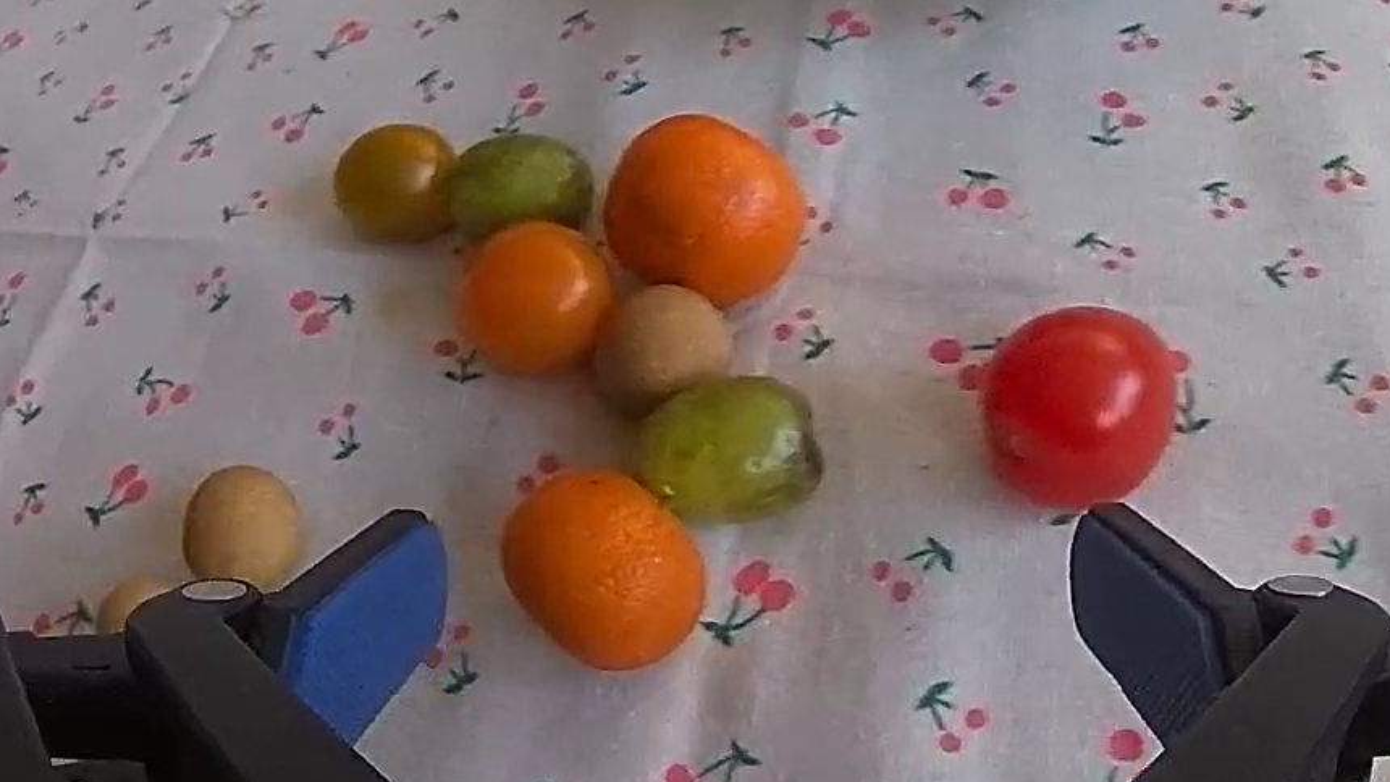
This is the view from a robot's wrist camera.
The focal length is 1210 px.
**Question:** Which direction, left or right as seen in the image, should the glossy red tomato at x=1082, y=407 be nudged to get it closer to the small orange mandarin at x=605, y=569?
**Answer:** Left

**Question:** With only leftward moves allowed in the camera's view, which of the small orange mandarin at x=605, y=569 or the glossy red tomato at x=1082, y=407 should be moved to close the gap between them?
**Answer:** The glossy red tomato

